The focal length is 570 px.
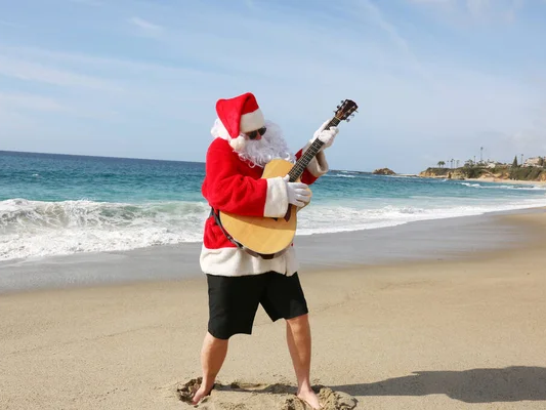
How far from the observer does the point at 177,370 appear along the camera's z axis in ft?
11.2

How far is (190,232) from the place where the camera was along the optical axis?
1060cm

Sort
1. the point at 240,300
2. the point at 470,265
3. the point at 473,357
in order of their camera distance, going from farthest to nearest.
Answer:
the point at 470,265, the point at 473,357, the point at 240,300

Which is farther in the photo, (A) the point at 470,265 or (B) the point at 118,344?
(A) the point at 470,265

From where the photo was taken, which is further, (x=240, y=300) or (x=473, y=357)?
(x=473, y=357)

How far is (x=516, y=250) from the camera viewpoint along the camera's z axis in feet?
31.1

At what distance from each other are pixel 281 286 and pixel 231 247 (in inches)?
13.2

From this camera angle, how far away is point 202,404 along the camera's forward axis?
293 centimetres

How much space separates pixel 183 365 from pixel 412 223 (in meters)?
11.5

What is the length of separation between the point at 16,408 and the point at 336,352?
197 centimetres

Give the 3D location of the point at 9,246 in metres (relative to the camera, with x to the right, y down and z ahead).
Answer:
(-3.64, 0.57, 7.82)

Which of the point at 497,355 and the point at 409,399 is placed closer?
the point at 409,399

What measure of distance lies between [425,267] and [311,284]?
2156mm

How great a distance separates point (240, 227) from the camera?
2726 mm

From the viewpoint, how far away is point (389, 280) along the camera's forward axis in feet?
21.1

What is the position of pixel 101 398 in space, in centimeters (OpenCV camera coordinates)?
(-90, 101, 297)

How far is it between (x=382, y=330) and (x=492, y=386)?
1119 mm

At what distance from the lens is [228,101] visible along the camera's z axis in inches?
112

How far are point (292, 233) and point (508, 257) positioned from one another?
22.3 feet

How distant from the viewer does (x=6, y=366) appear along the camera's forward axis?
3379 mm

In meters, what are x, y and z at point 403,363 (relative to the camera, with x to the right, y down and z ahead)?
(0.83, 1.01, 3.62)

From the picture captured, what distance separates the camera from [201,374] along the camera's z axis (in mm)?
3372

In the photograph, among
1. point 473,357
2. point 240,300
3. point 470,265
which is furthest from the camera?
point 470,265
